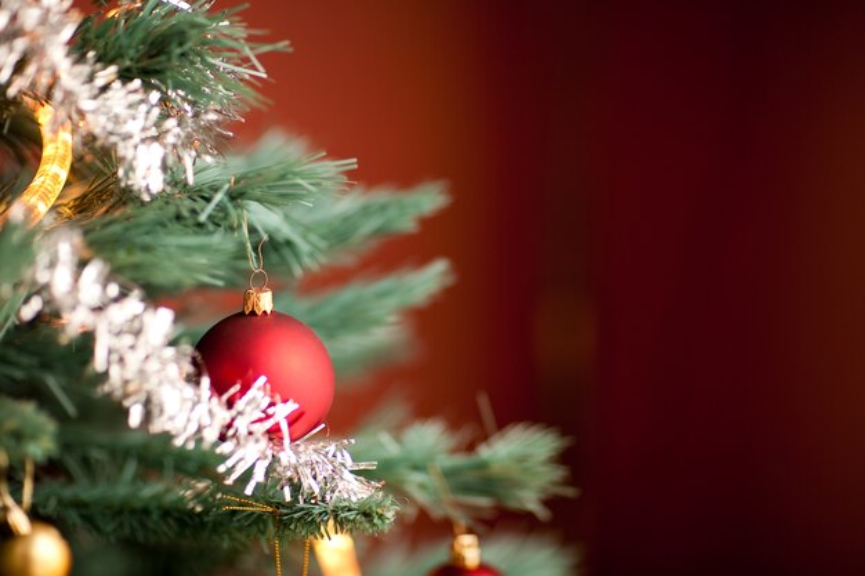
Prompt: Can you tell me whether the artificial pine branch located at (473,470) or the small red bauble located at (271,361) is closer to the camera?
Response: Looks like the small red bauble.

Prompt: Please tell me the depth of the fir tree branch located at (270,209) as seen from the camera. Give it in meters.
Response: It's 0.632 m away.

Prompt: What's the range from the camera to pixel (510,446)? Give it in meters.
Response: Roughly 0.763 m from the viewpoint.

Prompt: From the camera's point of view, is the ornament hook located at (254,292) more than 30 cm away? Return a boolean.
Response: True

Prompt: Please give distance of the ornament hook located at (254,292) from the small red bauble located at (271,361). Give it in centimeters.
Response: Approximately 4.1 cm.

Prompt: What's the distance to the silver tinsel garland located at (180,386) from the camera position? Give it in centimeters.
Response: The camera is 55.4 cm from the silver tinsel garland located at (180,386).

